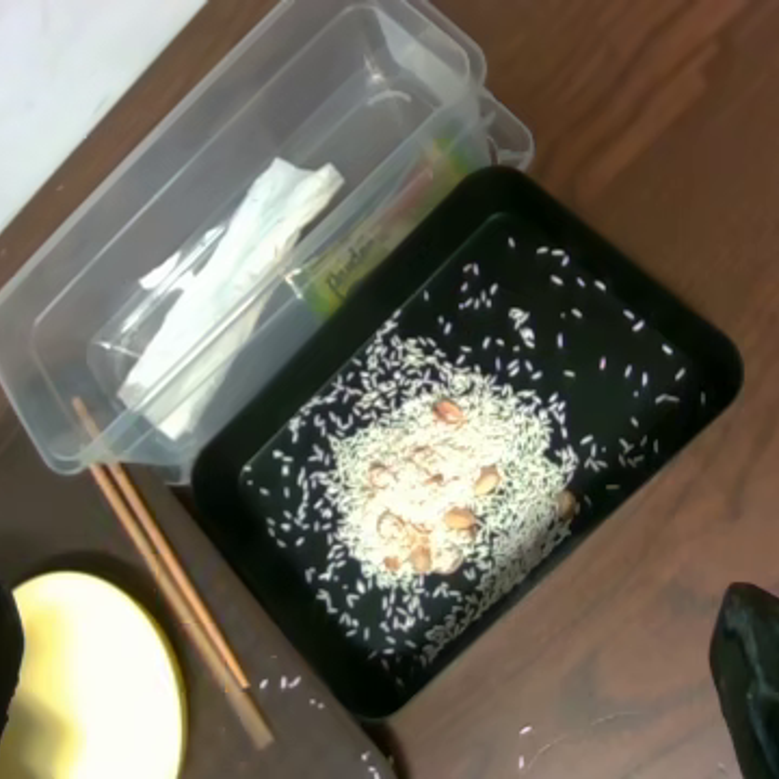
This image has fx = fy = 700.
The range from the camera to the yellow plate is 46 centimetres.
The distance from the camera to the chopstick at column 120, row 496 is 49 centimetres.
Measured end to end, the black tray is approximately 29 centimetres.
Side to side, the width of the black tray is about 19 centimetres.
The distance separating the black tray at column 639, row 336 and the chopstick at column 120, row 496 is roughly 35 centimetres.
